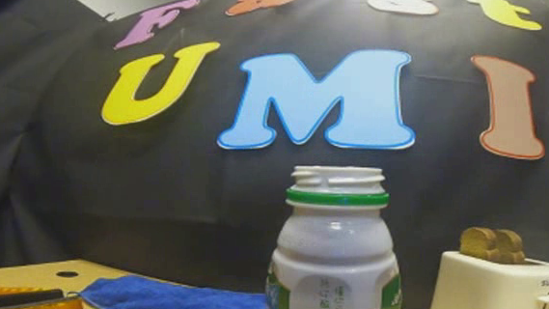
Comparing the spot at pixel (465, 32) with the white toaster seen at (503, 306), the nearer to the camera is the white toaster seen at (503, 306).
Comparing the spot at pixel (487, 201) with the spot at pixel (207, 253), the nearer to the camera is the spot at pixel (487, 201).
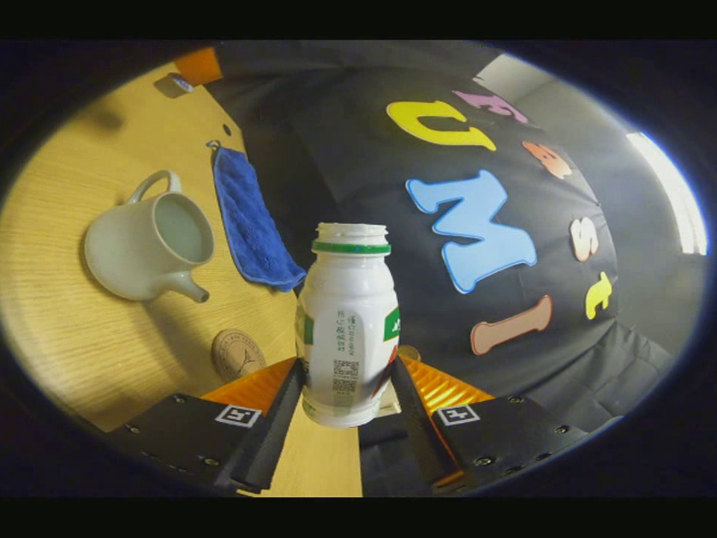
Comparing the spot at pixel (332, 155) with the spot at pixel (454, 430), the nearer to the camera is the spot at pixel (454, 430).
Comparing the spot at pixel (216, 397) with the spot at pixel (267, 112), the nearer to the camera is the spot at pixel (216, 397).
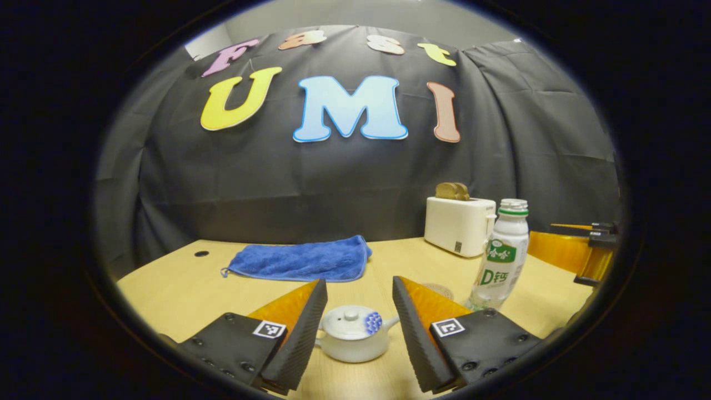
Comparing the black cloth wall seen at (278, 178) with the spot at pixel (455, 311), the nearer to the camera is the spot at pixel (455, 311).
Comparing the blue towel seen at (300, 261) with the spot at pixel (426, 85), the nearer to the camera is the blue towel seen at (300, 261).
